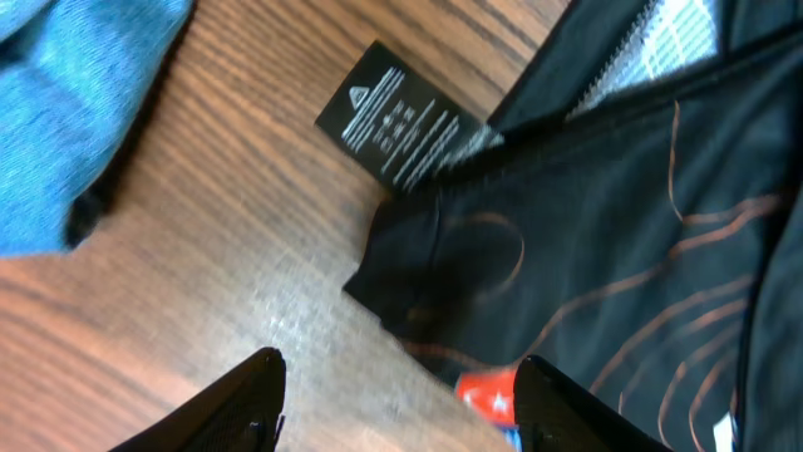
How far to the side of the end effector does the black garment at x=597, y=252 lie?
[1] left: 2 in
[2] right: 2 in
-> 2
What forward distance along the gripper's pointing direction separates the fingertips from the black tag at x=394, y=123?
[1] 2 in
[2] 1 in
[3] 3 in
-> 1
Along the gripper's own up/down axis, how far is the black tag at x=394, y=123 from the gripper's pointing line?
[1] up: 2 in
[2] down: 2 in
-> 1
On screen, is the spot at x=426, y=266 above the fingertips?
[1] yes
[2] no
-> 1
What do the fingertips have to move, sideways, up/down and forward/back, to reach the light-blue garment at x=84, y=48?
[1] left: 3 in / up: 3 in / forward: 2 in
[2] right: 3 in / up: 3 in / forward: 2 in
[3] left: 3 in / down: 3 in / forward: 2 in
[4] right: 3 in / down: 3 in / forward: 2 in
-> 1
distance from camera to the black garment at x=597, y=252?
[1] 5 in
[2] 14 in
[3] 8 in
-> 1
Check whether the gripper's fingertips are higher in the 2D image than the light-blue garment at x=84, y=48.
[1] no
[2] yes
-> 1
